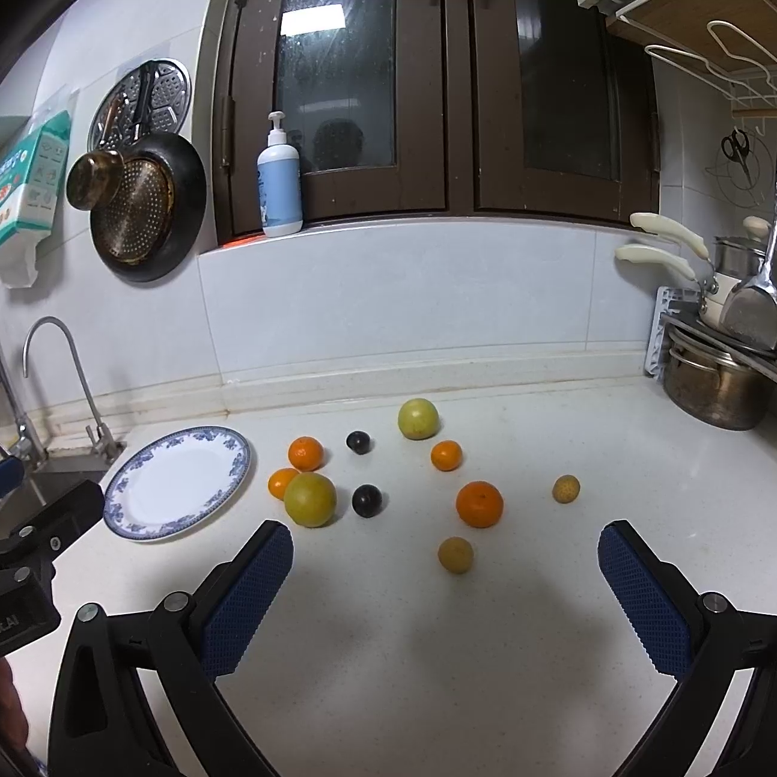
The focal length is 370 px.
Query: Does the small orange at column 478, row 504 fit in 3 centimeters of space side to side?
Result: No.
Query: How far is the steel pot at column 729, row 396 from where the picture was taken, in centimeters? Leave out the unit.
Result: 41.1
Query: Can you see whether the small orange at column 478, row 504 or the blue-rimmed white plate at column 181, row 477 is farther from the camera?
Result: blue-rimmed white plate
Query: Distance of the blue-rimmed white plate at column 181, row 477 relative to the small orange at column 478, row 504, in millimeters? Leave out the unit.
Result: 354
